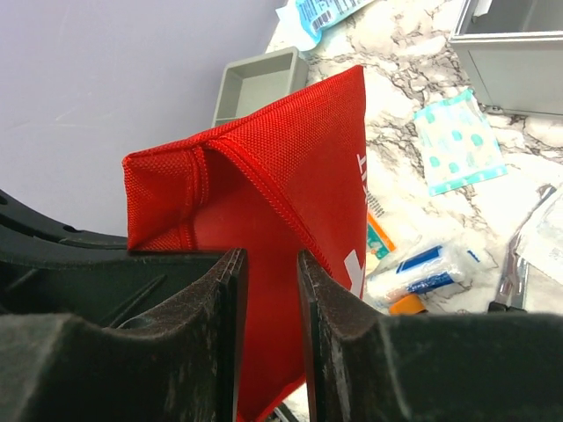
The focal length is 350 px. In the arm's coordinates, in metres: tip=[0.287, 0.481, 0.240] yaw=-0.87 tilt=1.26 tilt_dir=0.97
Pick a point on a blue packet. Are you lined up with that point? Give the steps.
Blue packet: pixel (305, 18)
Going straight down, the gripper lands at: (424, 286)
Gap right in the picture ~ -0.099 m
Gap up in the picture ~ 0.343 m
Picture right, in the arm's axes = (cos(yaw), sin(yaw)) = (cos(-0.87), sin(-0.87)) = (0.645, -0.764)
Picture up, in the arm's axes = (-sin(yaw), cos(yaw)) = (0.764, 0.645)
Move = gap right * picture right + gap up * picture up = -0.099 * (0.645, -0.764) + 0.343 * (0.764, 0.645) = (0.198, 0.297) m
Goal = tip + move = (0.287, 0.481) + (0.198, 0.297) = (0.485, 0.778) m
Distance to move = sqrt(0.198**2 + 0.297**2) = 0.357 m
Lined up (within 0.02 m)? 0.357 >= 0.02, so no
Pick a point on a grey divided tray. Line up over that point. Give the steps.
Grey divided tray: pixel (257, 81)
Going straight down, the gripper lands at: (424, 286)
Gap right in the picture ~ -0.208 m
Gap up in the picture ~ 0.315 m
Picture right, in the arm's axes = (cos(yaw), sin(yaw)) = (cos(-0.87), sin(-0.87)) = (0.645, -0.764)
Picture up, in the arm's axes = (-sin(yaw), cos(yaw)) = (0.764, 0.645)
Move = gap right * picture right + gap up * picture up = -0.208 * (0.645, -0.764) + 0.315 * (0.764, 0.645) = (0.107, 0.362) m
Goal = tip + move = (0.287, 0.481) + (0.107, 0.362) = (0.394, 0.843) m
Distance to move = sqrt(0.107**2 + 0.362**2) = 0.377 m
Lined up before the move (within 0.02 m)? 0.377 >= 0.02, so no
